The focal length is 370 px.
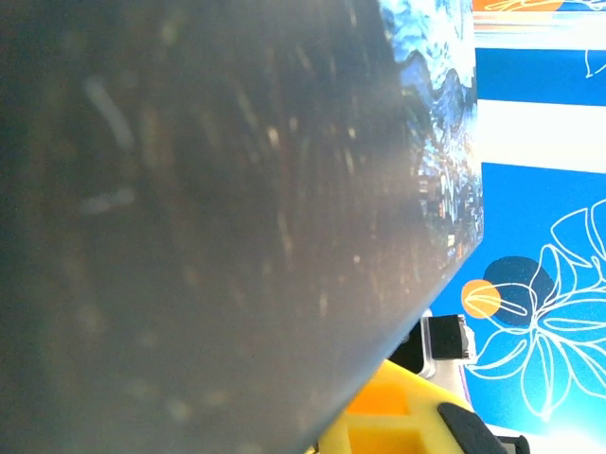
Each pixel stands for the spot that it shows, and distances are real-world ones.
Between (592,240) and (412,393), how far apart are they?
67.5cm

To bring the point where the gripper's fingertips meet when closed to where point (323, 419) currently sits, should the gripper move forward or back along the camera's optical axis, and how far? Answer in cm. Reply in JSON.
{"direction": "back", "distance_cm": 3.5}

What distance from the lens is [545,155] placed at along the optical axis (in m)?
0.615

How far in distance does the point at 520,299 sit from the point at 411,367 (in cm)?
49.1

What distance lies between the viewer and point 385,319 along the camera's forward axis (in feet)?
0.234

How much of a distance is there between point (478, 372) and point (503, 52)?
0.550 m

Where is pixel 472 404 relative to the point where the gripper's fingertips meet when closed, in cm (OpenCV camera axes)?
(26.5, 24.5, 48.7)

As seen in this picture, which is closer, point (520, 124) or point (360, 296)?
point (360, 296)

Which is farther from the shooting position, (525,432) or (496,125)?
(496,125)

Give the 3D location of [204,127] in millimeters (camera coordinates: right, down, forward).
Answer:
(-11, -11, 43)

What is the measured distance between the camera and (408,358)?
0.198 metres

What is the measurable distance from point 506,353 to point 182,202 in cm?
66.6

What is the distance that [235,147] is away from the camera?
46mm

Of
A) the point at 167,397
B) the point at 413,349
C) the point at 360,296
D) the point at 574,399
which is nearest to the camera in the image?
the point at 167,397

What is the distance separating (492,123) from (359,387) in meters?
0.688

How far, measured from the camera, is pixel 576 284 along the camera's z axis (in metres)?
0.577

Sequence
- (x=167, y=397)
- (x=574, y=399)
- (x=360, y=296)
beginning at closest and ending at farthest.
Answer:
(x=167, y=397) → (x=360, y=296) → (x=574, y=399)

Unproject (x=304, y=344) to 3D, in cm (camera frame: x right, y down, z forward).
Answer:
(0.0, 1.7, 5.3)

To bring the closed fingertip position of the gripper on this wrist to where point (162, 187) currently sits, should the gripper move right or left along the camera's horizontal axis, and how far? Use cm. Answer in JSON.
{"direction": "left", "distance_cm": 1.6}

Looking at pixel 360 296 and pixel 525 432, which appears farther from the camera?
pixel 525 432

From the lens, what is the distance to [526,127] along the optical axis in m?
0.627

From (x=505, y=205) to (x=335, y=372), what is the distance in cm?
65.0

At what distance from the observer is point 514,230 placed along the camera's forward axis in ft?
1.990

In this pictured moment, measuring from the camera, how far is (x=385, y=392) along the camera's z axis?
0.070 metres

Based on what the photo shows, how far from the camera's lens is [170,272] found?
0.129 ft

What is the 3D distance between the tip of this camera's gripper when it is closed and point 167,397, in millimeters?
60

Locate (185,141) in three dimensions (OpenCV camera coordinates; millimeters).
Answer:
(-13, -9, 41)
